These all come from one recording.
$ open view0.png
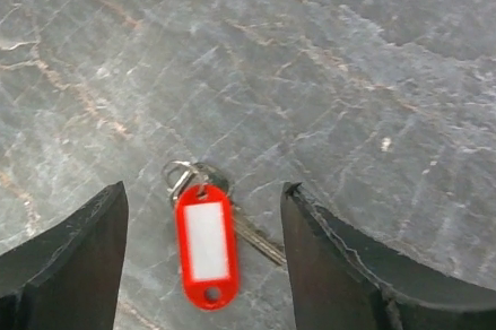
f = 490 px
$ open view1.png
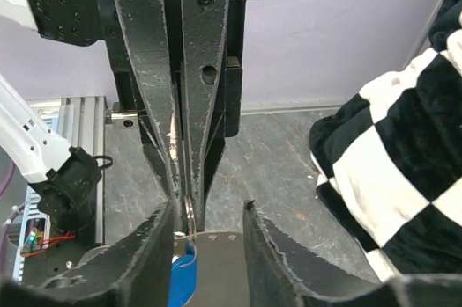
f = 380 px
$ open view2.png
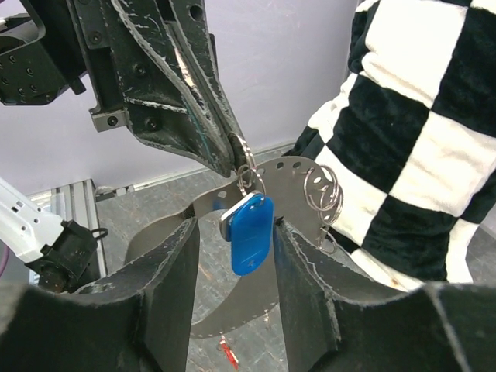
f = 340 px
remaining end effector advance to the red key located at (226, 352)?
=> ~4 cm
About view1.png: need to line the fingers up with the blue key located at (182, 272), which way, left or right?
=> left
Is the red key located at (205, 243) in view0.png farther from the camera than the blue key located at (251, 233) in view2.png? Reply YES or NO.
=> YES
